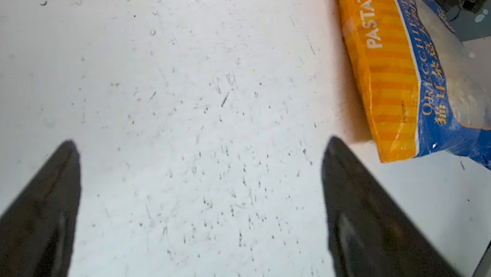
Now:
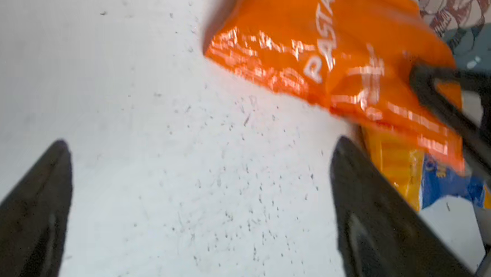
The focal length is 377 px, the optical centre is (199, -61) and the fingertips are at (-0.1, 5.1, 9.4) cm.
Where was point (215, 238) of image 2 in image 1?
[192, 229]
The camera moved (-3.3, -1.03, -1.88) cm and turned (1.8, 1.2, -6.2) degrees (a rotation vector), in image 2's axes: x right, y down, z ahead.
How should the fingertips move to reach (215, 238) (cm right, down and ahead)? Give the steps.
In image 1: (192, 229)
Lens distortion: small
Without the rotation = (192, 229) rotated by (-1.8, -1.2, 6.2) degrees = (151, 246)
Parallax in x = 151 - 215 = -64 px
Pixels from centre = 151 - 199 = -48 px
Depth = (focal length * move right - pixels from centre * move ahead) / parallax = (377 * (-3.3) - (-48) * (-1.88)) / (-64) = (-1244.1 - 90.24) / (-64) = -1334.34 / (-64) = 20.8 cm
Right of the camera ~ 0.9 cm
Down from the camera ~ 15.5 cm
Offset = (right, down, depth) - fingertips = (0.9, 15.5, 20.8) - (-0.1, 5.1, 9.4) = (1.0, 10.4, 11.4) cm
Between the fingers? no
